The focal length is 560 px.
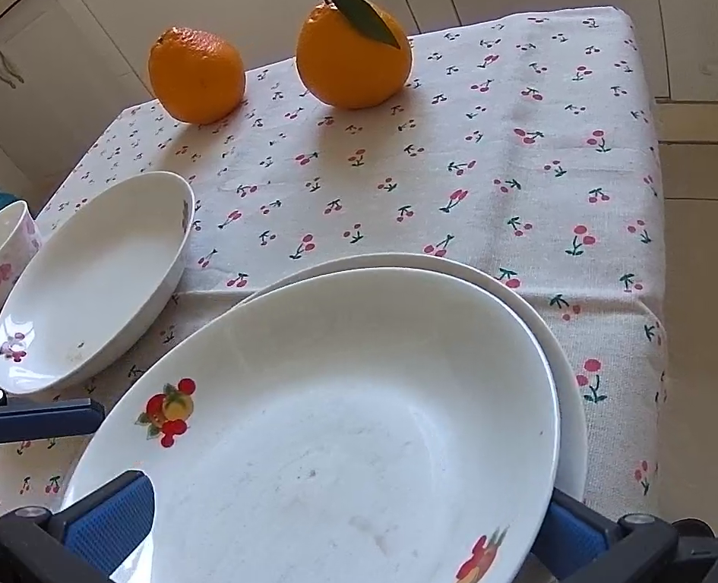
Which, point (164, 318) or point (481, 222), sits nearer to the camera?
point (481, 222)

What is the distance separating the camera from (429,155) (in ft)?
1.068

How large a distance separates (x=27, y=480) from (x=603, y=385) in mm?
307

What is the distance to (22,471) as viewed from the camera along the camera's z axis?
286 millimetres

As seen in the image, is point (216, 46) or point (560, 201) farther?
point (216, 46)

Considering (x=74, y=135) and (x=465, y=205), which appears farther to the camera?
(x=74, y=135)

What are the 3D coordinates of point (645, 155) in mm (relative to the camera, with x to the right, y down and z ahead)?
(151, -75, 267)

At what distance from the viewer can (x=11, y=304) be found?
364 millimetres

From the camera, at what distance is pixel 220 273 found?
32.6 cm

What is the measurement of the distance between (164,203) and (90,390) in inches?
5.38

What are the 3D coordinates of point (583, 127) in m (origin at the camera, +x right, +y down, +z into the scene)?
(0.127, -0.095, 0.294)

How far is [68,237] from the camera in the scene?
1.292 feet

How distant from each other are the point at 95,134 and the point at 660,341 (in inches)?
67.58

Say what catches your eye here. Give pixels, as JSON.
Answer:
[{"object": "top plate", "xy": [326, 452]}]

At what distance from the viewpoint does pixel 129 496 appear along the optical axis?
0.357ft

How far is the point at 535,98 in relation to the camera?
32.6 cm

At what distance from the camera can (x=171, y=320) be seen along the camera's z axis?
0.315m

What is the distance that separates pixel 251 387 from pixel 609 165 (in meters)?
0.209
